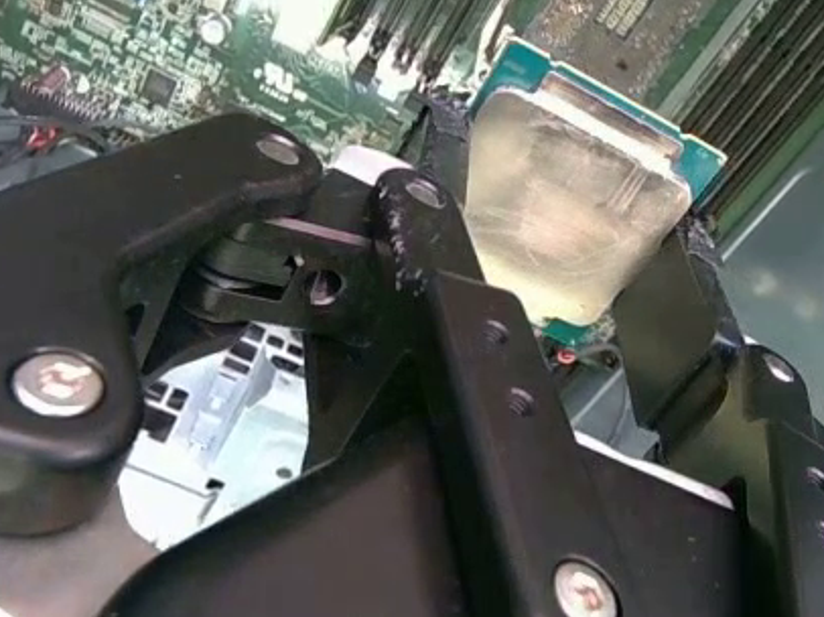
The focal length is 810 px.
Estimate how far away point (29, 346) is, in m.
0.061
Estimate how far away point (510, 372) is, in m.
0.082
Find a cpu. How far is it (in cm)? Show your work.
Pixel: (575, 206)
Endpoints: (469, 143), (652, 252)
Size in the image = √((652 - 469)² + (252 - 143)²) = 213 px
Real size ≈ 4.0 cm
Depth = focal length × real size / size in the image = 810 × 4.0 / 213 = 15.2 cm
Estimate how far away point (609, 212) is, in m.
0.147
